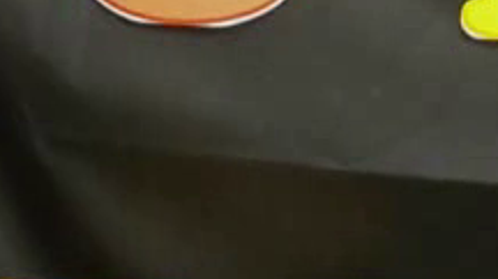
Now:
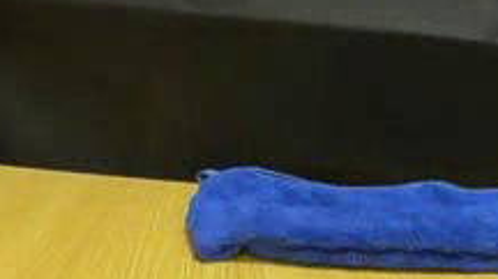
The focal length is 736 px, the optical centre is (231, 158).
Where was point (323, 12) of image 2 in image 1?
[452, 165]
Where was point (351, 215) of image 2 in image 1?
out of view
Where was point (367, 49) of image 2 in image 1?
[490, 198]
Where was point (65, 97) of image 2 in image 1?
[213, 239]
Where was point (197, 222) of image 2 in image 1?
out of view
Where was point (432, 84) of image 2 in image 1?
out of view
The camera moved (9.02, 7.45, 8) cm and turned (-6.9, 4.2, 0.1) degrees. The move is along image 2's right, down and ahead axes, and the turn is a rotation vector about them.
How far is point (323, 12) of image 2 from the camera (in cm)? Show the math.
In image 1: (452, 165)
Lens distortion: too large to triangulate
Estimated depth: about 68.3 cm
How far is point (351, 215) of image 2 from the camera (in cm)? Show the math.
In image 1: out of view, so can't triangulate
Estimated depth: about 54.8 cm
